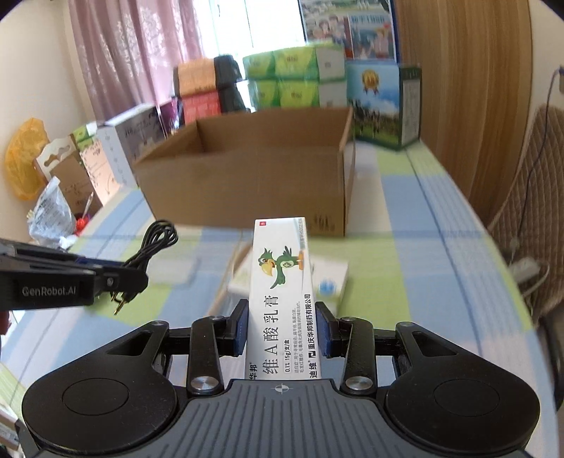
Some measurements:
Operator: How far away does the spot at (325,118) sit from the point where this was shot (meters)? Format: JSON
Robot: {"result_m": 0.432}
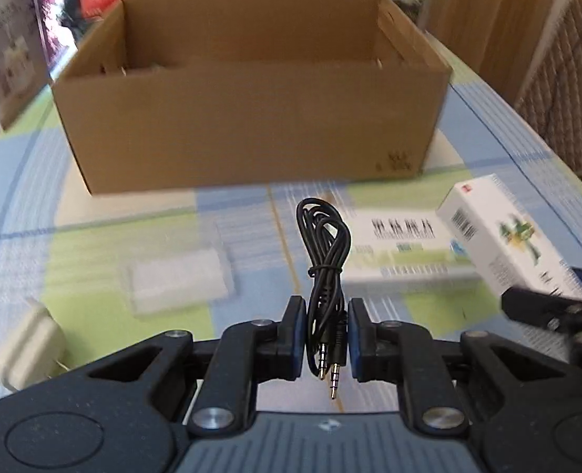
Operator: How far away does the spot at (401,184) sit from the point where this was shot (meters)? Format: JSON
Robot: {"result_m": 0.376}
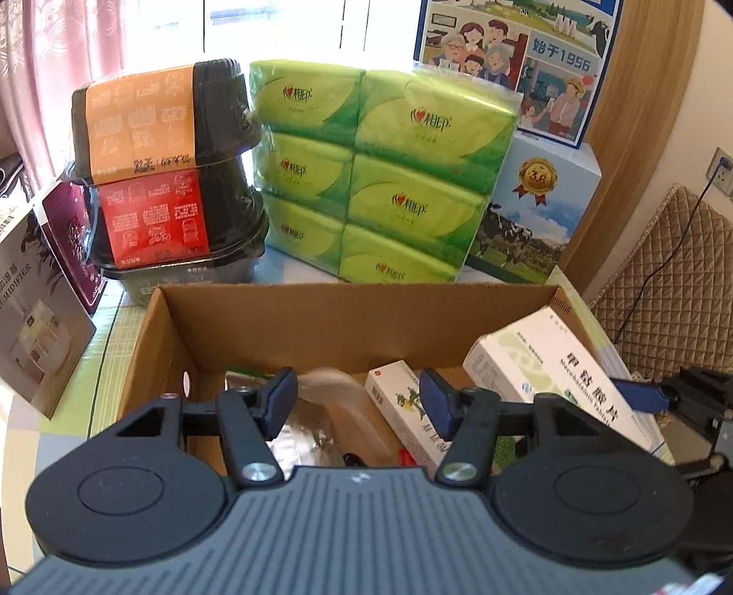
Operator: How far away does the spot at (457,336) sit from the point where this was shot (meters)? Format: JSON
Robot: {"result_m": 0.298}
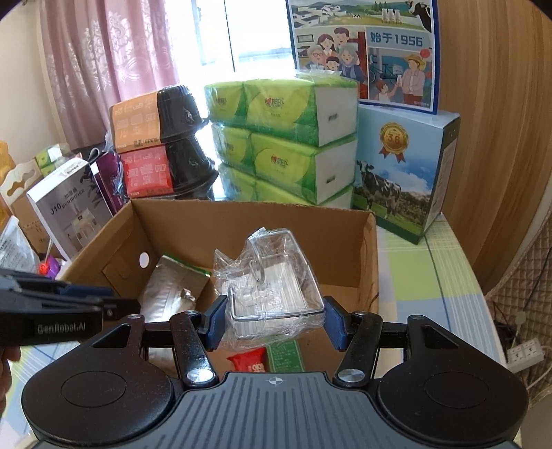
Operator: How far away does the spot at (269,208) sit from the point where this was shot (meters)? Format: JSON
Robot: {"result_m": 0.281}
